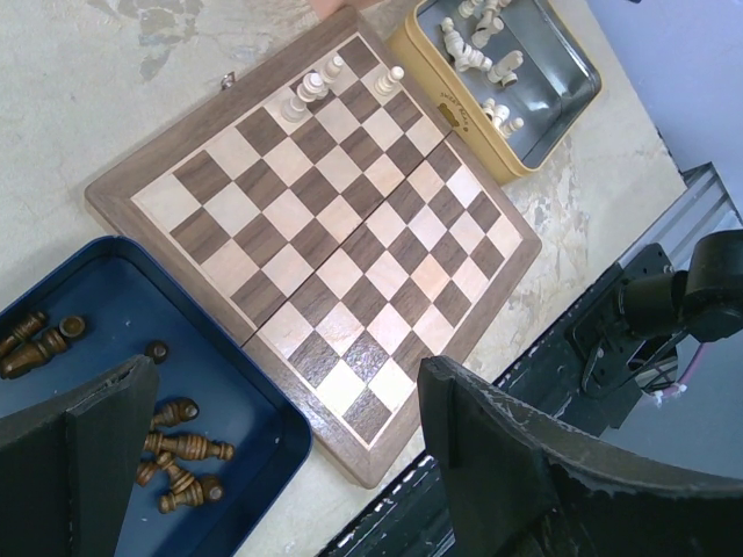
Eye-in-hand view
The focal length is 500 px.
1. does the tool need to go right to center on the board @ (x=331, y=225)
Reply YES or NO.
YES
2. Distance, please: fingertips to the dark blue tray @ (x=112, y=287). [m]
0.224 m
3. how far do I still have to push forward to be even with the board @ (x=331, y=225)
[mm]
211 mm
